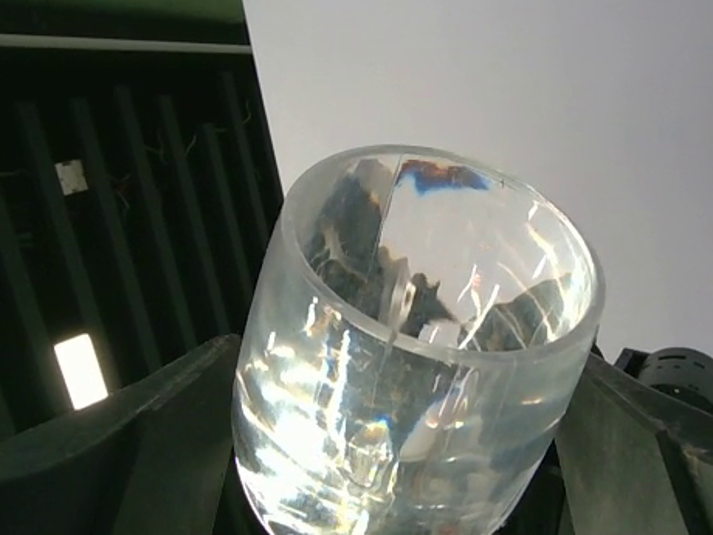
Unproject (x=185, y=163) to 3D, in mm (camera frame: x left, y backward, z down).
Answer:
(769, -2822, -468)

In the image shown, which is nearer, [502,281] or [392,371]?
[392,371]

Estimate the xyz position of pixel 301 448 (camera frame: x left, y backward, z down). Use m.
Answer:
(0.011, -0.122, 0.036)

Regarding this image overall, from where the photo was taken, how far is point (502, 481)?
124 millimetres

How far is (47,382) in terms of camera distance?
2699mm

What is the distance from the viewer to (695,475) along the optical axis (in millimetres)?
72

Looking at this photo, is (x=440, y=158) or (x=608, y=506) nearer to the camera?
(x=608, y=506)

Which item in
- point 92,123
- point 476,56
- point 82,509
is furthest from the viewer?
point 92,123

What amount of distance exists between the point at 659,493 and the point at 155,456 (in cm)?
7.7

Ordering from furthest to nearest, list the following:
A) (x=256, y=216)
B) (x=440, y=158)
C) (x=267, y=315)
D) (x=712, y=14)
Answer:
(x=256, y=216) > (x=712, y=14) > (x=440, y=158) > (x=267, y=315)

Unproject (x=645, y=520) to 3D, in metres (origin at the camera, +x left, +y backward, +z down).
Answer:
(-0.043, -0.087, 0.038)

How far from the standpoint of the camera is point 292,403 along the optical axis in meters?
0.120

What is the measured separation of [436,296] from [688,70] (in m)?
0.475

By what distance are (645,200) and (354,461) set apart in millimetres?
536

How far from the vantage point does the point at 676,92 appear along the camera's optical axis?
0.522 metres

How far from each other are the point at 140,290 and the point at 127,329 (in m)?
0.187

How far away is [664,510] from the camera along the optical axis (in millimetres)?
80

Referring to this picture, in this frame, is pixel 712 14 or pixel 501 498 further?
pixel 712 14

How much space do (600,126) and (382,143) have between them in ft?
0.826

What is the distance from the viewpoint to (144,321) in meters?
2.891

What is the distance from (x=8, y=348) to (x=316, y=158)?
234.7 cm

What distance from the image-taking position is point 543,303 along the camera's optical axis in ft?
0.484

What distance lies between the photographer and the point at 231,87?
9.223 feet
